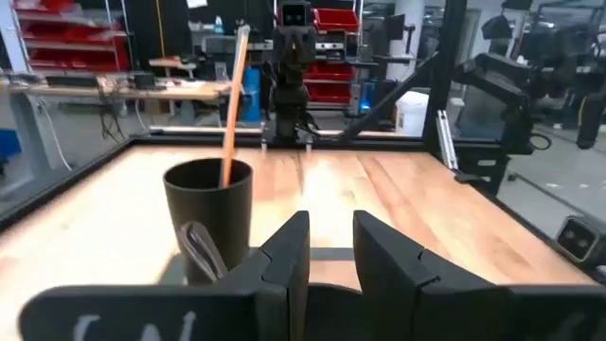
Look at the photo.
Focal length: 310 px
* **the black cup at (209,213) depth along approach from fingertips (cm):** 12.7
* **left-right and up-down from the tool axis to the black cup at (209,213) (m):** left: 0.089 and down: 0.061
